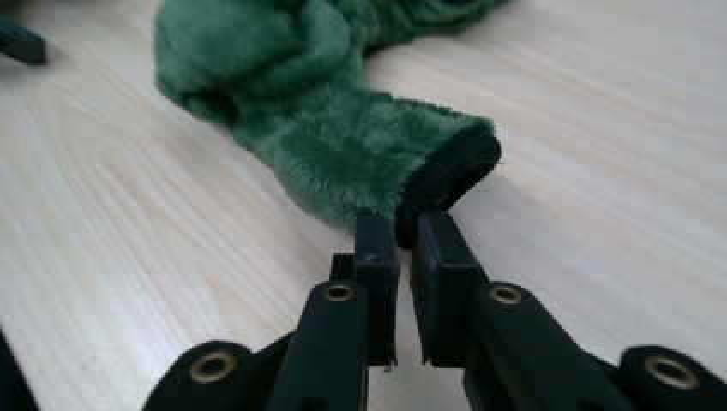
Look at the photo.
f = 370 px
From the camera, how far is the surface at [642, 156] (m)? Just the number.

0.162

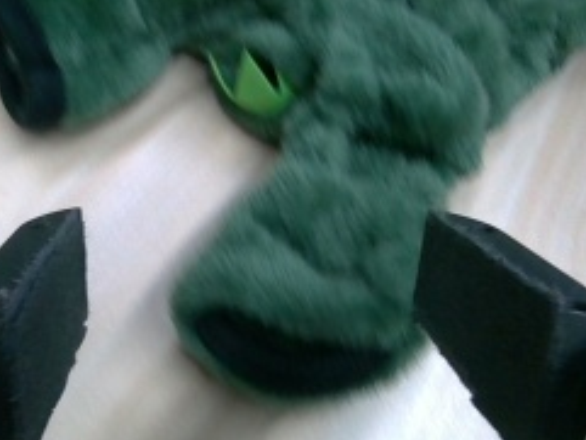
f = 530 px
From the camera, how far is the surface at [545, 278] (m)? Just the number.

0.078

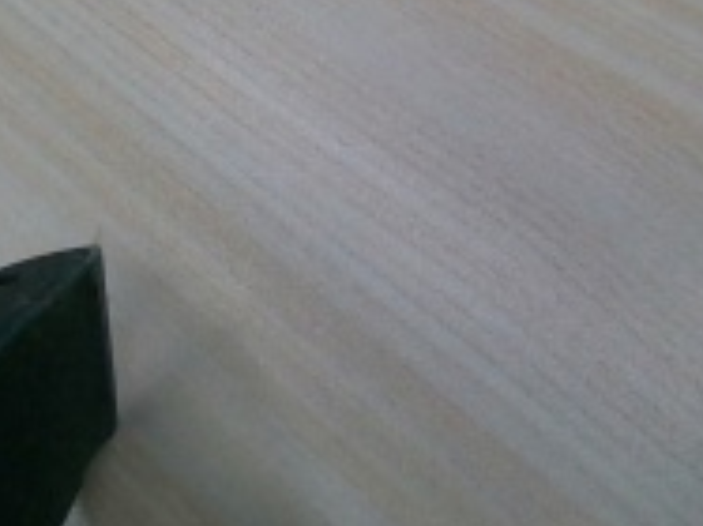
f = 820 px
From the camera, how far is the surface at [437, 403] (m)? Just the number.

0.100

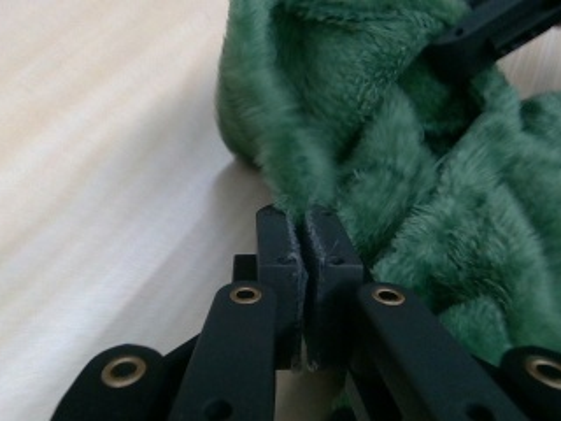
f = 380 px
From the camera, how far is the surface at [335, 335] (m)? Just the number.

0.084

